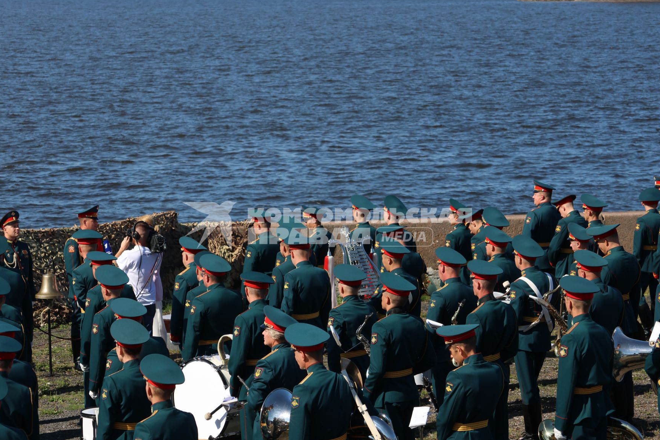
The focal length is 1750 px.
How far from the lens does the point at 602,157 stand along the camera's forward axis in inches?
2590

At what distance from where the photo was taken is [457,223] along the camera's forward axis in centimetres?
2297

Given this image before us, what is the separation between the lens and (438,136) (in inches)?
2924

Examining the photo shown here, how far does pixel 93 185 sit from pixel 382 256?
137 ft

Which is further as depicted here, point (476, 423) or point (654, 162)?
point (654, 162)

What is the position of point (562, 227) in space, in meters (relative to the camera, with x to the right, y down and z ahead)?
(2.90, 0.10, 21.87)

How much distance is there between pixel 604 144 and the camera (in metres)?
70.9

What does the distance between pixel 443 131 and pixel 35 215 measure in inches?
1142

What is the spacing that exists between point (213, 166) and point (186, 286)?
155 feet

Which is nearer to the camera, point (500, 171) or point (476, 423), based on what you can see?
point (476, 423)

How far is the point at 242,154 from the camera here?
69.1 m

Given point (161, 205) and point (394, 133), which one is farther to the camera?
point (394, 133)

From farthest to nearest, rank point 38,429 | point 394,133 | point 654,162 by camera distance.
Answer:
point 394,133 → point 654,162 → point 38,429

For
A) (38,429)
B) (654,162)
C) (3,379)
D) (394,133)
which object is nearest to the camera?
(3,379)

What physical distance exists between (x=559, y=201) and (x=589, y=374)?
31.2 feet

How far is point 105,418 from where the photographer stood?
1251cm

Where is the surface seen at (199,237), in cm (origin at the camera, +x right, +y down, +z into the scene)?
(-208, 27, 2792)

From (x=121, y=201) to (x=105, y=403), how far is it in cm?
4253

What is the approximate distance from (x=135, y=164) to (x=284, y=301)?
48879 millimetres

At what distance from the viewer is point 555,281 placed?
21.4 m

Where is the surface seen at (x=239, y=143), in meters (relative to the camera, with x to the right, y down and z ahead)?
(-3.78, -3.19, 73.25)

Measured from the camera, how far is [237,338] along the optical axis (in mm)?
14698

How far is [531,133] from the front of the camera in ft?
248
